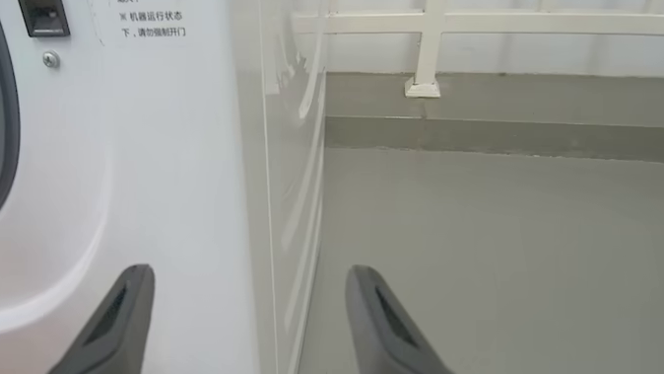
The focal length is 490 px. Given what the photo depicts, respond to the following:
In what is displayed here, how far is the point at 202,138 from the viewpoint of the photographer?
21.4cm

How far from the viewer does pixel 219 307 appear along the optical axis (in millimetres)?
277

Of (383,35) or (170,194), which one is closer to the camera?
(170,194)

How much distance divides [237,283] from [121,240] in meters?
0.070

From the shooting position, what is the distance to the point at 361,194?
0.866 m

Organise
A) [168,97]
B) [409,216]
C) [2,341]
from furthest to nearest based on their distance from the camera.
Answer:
[409,216], [2,341], [168,97]

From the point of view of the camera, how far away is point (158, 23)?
186 millimetres

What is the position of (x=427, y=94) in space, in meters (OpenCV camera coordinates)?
(0.187, -0.188, 1.043)

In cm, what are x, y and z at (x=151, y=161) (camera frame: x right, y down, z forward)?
(-8.8, -1.3, 22.3)

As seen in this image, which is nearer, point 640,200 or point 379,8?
point 640,200

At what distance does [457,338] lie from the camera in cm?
62.5

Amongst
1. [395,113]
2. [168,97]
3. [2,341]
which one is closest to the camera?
[168,97]

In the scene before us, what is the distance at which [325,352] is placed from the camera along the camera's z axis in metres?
0.594

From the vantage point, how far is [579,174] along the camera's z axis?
928mm

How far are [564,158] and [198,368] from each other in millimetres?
842

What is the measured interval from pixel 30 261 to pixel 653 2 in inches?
44.11

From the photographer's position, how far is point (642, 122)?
0.968 meters

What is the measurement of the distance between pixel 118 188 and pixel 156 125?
4.8cm

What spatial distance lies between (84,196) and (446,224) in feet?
2.093

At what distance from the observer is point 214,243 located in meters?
0.249

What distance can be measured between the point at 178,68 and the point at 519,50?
3.453 ft

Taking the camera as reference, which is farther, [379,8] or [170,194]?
[379,8]

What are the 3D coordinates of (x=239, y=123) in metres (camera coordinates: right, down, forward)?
(-0.041, -0.028, 0.212)
